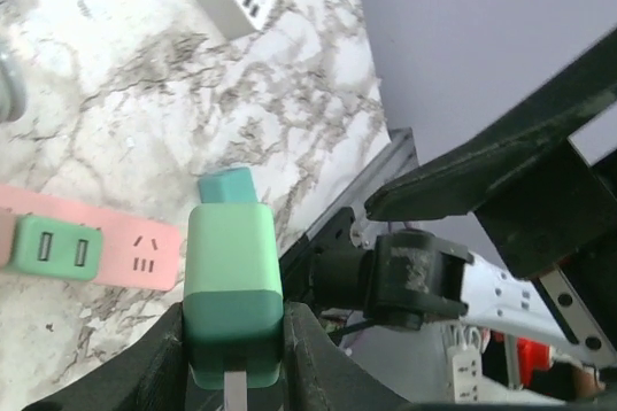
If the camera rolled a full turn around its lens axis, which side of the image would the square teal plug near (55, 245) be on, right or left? left
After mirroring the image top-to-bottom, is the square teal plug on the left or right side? left
